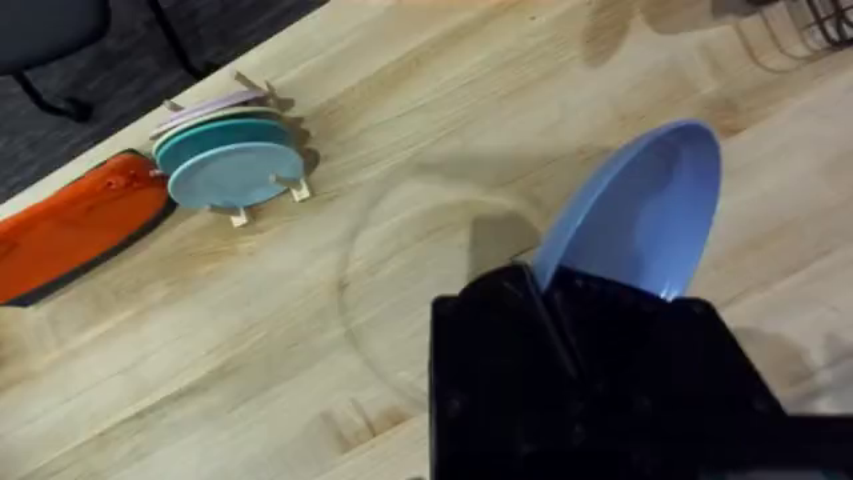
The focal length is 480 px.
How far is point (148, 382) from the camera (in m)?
0.509
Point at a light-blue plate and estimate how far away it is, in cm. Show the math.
Location: (223, 179)
Edges: (170, 180), (303, 169)
Apparent size = √((303 - 170)² + (180 - 169)²) = 133 px
Actual size ≈ 11.3 cm
Depth = focal length × actual size / apparent size = 480 × 11.3 / 133 = 40.8 cm
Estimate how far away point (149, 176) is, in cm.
45.9
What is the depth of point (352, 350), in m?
0.487
